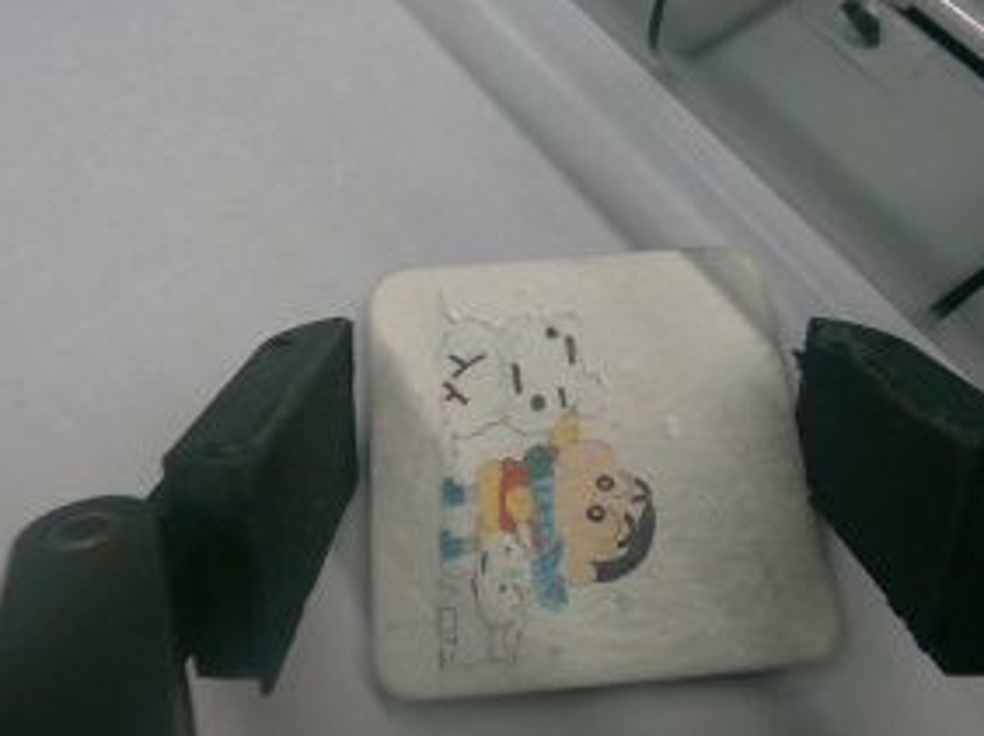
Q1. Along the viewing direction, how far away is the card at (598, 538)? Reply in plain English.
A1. I'd say 8.4 centimeters.

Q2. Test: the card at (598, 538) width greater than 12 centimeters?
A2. no

